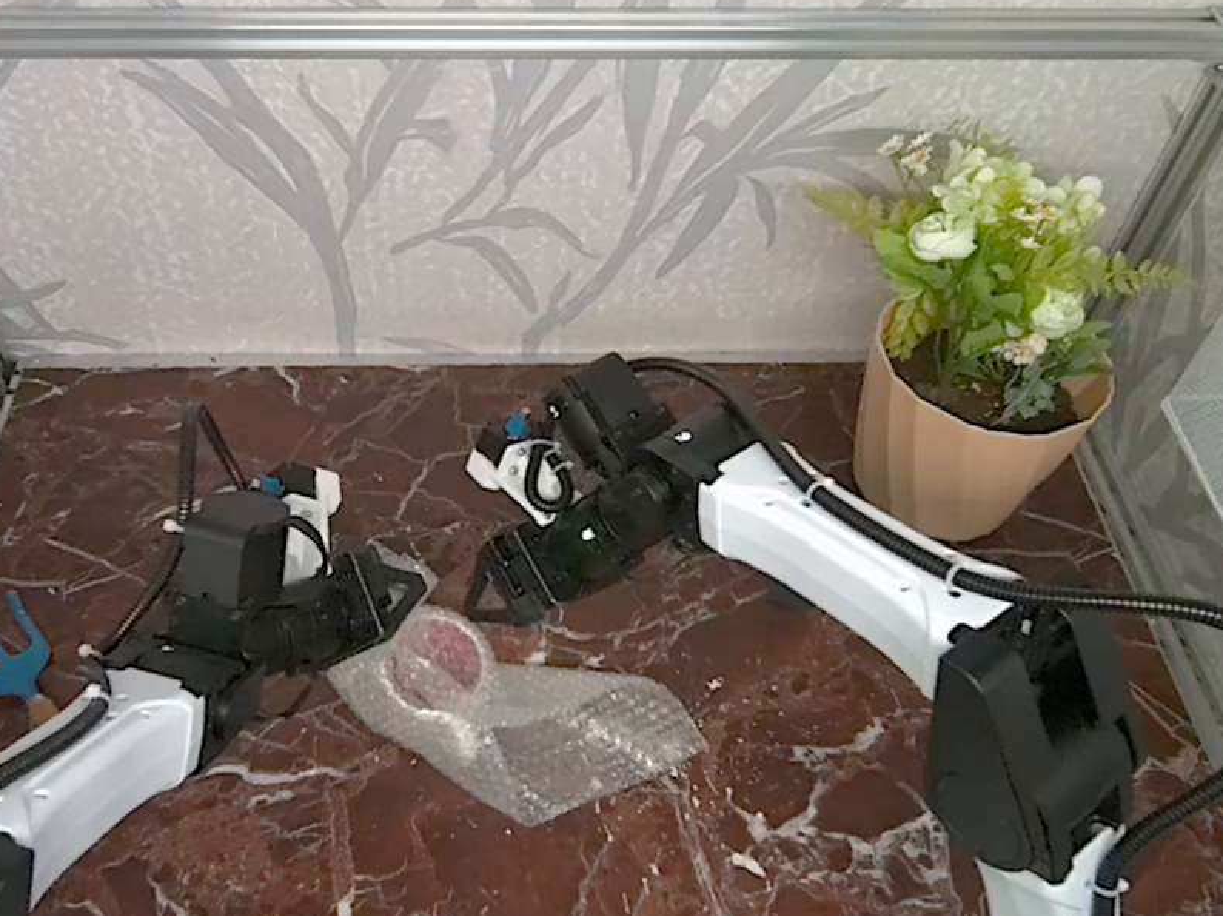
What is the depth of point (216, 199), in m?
1.12
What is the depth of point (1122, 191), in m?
1.11
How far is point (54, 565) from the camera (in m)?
1.07
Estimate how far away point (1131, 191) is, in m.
1.11
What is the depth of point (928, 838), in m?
0.90
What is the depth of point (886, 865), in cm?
88.7
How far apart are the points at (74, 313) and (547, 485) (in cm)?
64.9
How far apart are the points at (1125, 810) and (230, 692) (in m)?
0.48
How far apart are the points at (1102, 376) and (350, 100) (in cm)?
70.7
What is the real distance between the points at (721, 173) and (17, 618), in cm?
77.9
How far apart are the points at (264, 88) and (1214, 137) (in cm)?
85.4
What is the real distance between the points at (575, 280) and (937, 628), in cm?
71.3
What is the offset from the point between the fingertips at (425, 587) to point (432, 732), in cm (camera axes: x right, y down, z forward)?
0.5, 11.4, 0.5
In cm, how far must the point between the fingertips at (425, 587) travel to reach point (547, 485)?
13.1
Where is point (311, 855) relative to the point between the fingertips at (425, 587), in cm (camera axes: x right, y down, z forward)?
-9.0, 21.2, 1.1
